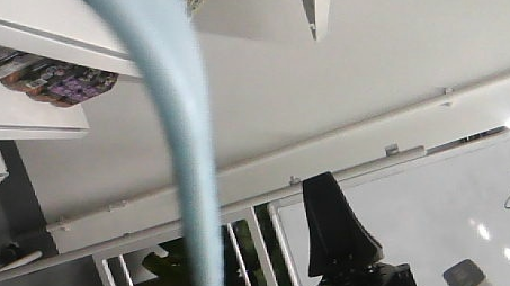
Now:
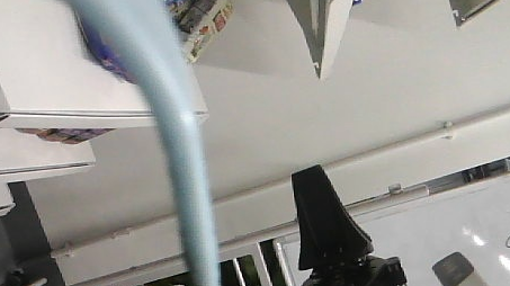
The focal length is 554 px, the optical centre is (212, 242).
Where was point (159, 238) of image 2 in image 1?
[155, 209]
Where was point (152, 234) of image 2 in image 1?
[148, 207]
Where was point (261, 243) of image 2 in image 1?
[256, 209]
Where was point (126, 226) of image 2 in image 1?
[122, 199]
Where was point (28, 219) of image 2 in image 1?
[23, 191]
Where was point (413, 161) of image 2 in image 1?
[413, 129]
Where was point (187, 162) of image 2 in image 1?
moved
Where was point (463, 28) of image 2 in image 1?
out of view
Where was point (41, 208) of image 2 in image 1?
[36, 181]
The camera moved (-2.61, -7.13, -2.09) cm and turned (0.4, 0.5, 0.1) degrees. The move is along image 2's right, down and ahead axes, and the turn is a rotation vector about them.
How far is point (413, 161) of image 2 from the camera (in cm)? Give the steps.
Same point in image 1: (413, 129)
Lens distortion: small
Corrected for the turn = (413, 129) rotated by (-0.4, -0.5, -0.1) degrees = (407, 133)
Shift in y = 133 - 161 = -28 px
Pixels from centre = 133 - 242 = -109 px
Depth = (focal length · move down - pixels from centre · move ahead) / shift = (554 · (-7.13) - (-109) · (-2.09)) / (-28) = (-3950.02 - 227.81) / (-28) = -4177.83 / (-28) = 149.2 cm
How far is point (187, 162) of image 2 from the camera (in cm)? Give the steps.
Same point in image 1: it moved, so can't triangulate
Depth ≈ 8.5 cm
